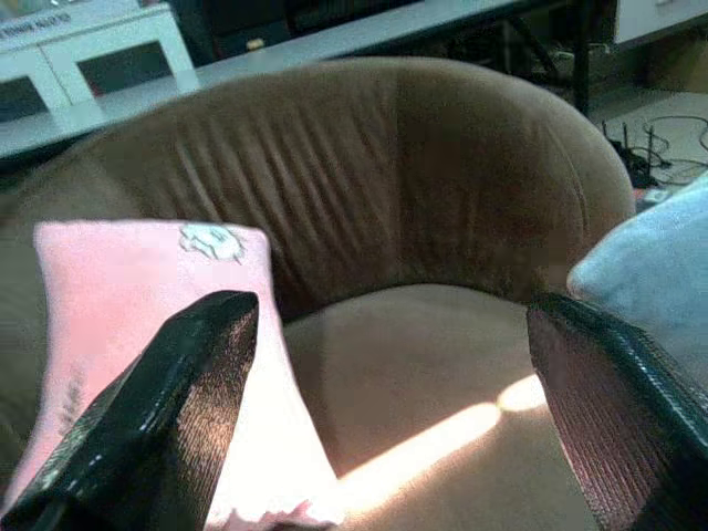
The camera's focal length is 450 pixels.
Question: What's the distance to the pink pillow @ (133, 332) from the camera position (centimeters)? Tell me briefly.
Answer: The distance between the lens and the pink pillow @ (133, 332) is 42.9 centimeters.

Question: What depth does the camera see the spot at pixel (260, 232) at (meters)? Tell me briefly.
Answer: The estimated depth of the spot at pixel (260, 232) from the camera is 0.646 meters.

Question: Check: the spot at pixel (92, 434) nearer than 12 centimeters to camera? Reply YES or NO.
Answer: YES

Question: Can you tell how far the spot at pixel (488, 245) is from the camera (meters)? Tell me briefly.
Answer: From the viewpoint of this photo, the spot at pixel (488, 245) is 0.656 meters away.

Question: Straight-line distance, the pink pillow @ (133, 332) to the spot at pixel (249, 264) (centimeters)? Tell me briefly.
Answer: distance from the pink pillow @ (133, 332) to the spot at pixel (249, 264) is roughly 16.2 centimeters

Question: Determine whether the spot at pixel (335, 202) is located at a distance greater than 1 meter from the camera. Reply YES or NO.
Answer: NO

